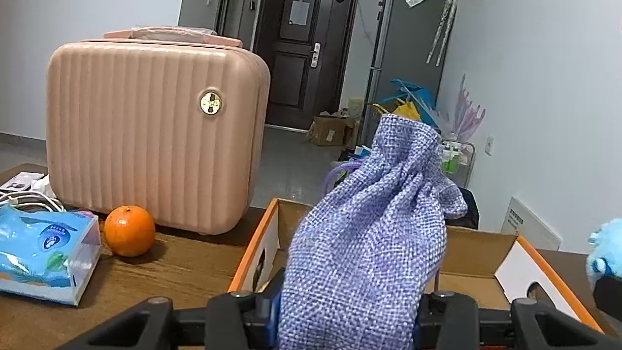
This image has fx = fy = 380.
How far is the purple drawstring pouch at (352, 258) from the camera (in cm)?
12.2
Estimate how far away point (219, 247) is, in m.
0.457
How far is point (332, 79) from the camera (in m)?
4.642
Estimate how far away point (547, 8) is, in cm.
132.4
